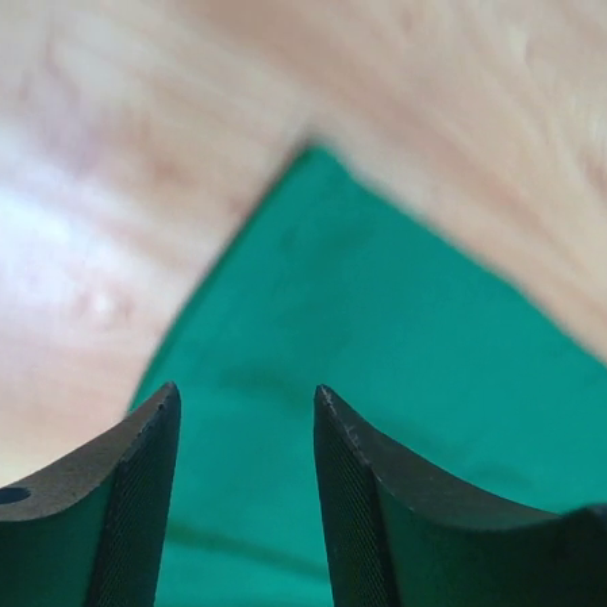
(1) Looking at this photo, what's the depth of the green cloth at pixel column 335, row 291 (centimetres)? Answer in a sentence.
Solution: Measured from the camera, the green cloth is 24.7 cm away.
(2) The green cloth sideways from the fingers: how far (centimetres)? Answer in a sentence.
Solution: The lateral offset of the green cloth from the gripper fingertips is 4.1 cm to the right.
